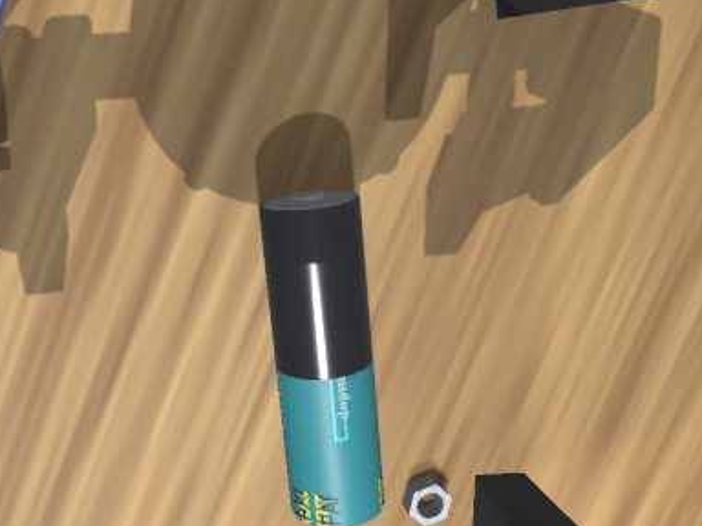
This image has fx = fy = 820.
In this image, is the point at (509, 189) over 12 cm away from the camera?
Yes

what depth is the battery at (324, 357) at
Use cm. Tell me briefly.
I'd say 16.7 cm.

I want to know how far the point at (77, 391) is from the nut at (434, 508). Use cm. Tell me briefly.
That's roughly 9.0 cm.

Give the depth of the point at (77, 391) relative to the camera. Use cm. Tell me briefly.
Approximately 17.5 cm.

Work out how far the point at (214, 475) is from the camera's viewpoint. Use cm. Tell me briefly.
Around 18.8 cm.

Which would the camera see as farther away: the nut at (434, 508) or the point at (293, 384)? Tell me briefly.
Probably the nut at (434, 508).

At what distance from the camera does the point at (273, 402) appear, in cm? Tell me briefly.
The camera is 18.8 cm from the point at (273, 402).

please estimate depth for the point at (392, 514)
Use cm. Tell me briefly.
Its depth is about 20.4 cm.

